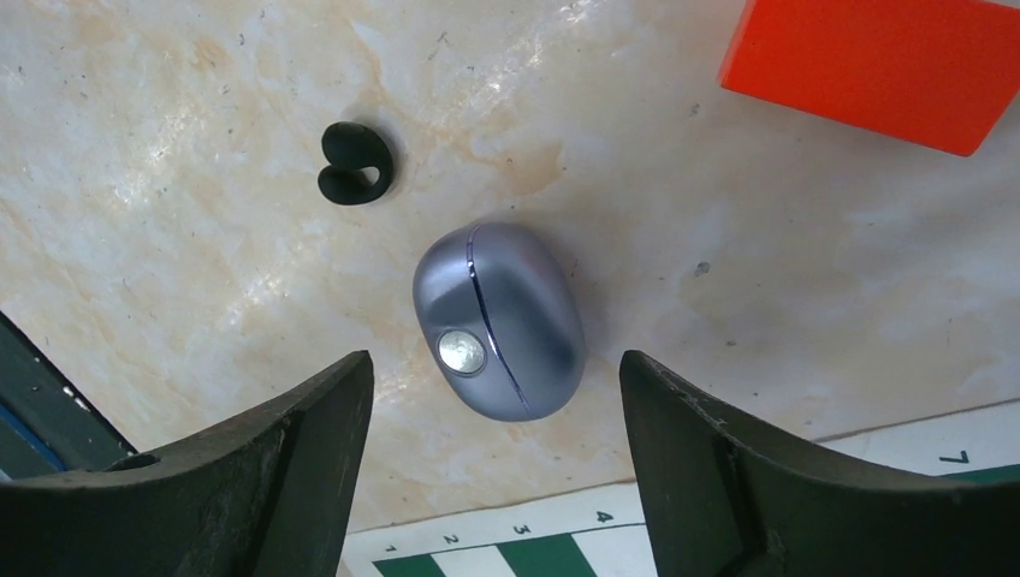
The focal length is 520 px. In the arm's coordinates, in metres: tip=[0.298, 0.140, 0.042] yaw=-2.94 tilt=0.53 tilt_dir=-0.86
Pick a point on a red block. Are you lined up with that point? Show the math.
Red block: pixel (901, 66)
Where the gripper would land: (496, 363)
Gap right in the picture ≈ 0.080 m
Gap up in the picture ≈ 0.080 m
Picture right, in the arm's axes = (cos(yaw), sin(yaw)) = (cos(-2.94), sin(-2.94)) = (-0.980, -0.200)
Picture up, in the arm's axes = (-sin(yaw), cos(yaw)) = (0.200, -0.980)
Move = gap right · picture right + gap up · picture up = 0.080 · (-0.980, -0.200) + 0.080 · (0.200, -0.980) = (-0.062, -0.094) m
New position = tip + move = (0.298, 0.140) + (-0.062, -0.094) = (0.236, 0.046) m
Length of the move = √((-0.062)² + (-0.094)²) = 0.113 m
Lined up (within 0.02 m)? 0.113 ≥ 0.02, so no
